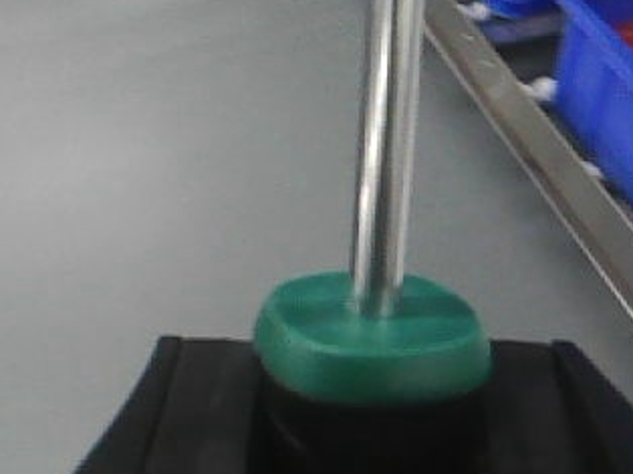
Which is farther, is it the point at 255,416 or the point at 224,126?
the point at 224,126

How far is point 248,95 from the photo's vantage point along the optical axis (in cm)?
177.7

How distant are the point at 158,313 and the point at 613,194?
0.71 m

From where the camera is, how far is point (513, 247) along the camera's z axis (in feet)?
5.00

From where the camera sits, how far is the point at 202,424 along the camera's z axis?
101 millimetres

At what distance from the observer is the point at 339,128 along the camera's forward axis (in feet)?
5.62

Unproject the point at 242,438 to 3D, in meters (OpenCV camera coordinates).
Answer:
(-0.007, 0.019, 0.099)

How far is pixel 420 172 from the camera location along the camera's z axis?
5.335 feet

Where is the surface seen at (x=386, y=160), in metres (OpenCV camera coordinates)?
(0.008, -0.008, 0.108)

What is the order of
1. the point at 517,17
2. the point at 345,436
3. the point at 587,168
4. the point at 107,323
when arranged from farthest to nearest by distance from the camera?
the point at 107,323 > the point at 517,17 > the point at 587,168 > the point at 345,436

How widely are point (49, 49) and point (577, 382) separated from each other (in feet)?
6.23

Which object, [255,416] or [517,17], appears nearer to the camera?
[255,416]

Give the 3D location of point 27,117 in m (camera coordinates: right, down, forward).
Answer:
(-0.507, -0.211, 1.784)

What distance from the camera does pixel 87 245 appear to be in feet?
5.25

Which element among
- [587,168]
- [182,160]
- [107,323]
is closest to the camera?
[587,168]

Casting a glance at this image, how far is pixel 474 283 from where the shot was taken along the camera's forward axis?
1.49 metres

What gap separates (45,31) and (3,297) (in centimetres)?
60.8

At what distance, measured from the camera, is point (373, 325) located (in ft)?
0.34

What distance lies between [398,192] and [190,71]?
69.45 inches

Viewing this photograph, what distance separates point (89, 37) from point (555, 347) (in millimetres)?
1889

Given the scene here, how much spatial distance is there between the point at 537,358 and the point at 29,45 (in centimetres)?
190.9

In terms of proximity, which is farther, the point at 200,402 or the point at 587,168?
the point at 587,168

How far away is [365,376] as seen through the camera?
99mm
